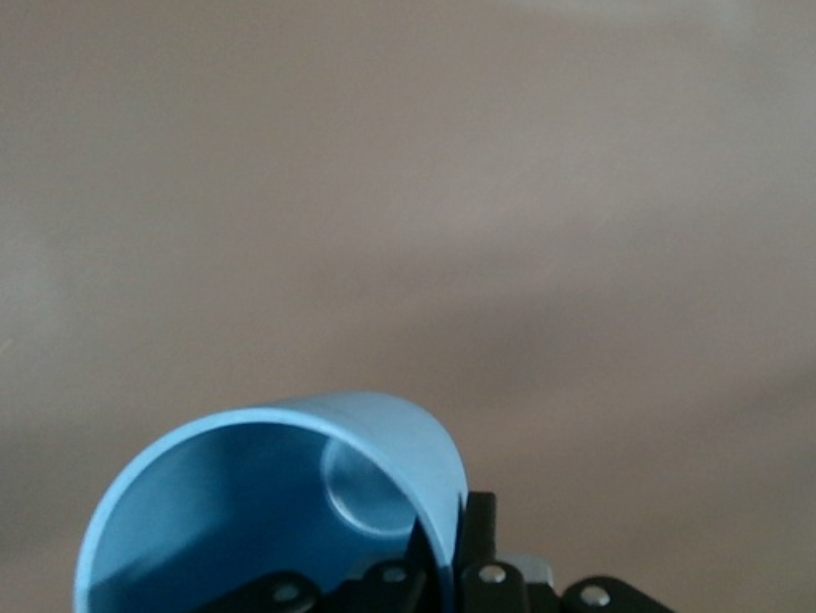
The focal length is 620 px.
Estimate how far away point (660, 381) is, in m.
0.568
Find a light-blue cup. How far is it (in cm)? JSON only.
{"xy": [312, 486], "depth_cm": 21.2}
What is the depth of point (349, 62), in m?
0.443
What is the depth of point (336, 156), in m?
0.442
